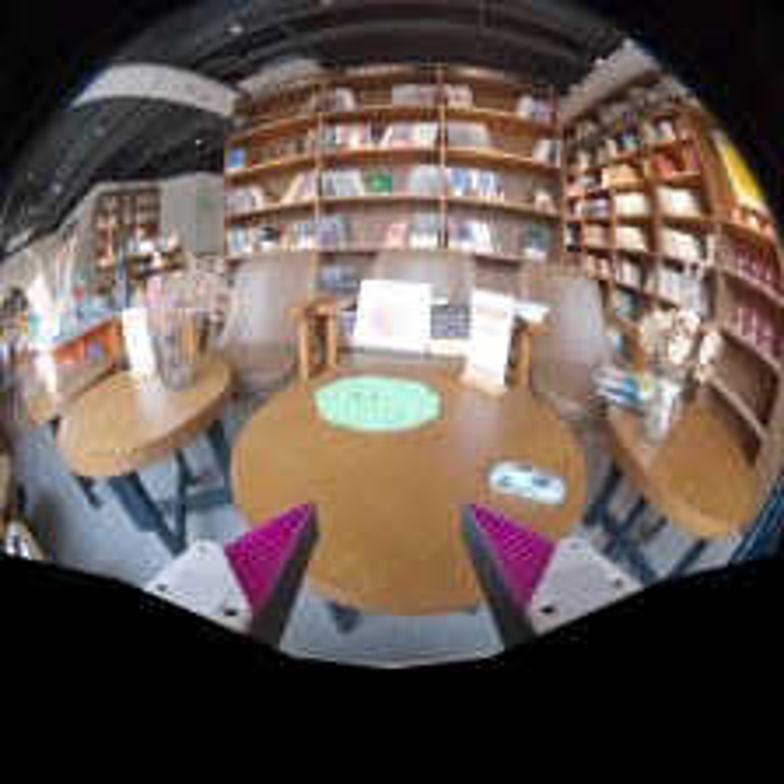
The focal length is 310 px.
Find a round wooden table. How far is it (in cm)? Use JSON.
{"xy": [369, 491], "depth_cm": 40.1}
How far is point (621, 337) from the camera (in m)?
2.365
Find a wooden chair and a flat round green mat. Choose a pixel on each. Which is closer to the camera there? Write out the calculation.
Wooden chair: at (330, 337), depth: about 111.8 cm
Flat round green mat: at (379, 404), depth: about 61.5 cm
Comparison: 61.5 < 111.8
Closer to the camera: flat round green mat
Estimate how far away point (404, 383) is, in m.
0.704
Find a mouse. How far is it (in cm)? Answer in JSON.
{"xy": [526, 481], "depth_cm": 39.5}
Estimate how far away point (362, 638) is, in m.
0.600
